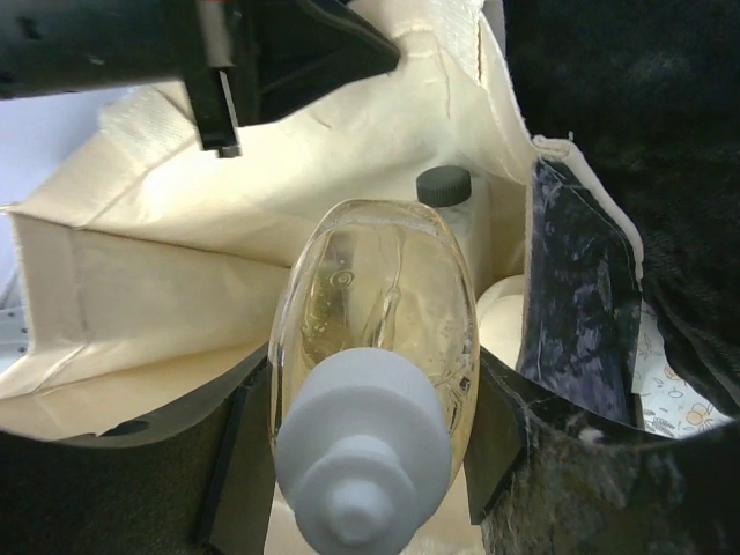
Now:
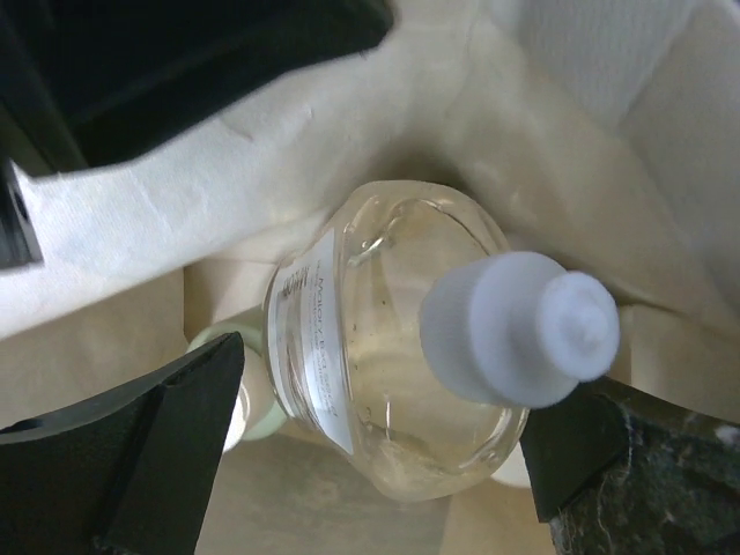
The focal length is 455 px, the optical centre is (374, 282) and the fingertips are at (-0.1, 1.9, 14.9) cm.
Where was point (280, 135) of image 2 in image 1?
[346, 127]
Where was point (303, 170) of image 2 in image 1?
[359, 150]
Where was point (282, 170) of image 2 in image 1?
[346, 149]
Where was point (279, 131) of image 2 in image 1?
[345, 124]
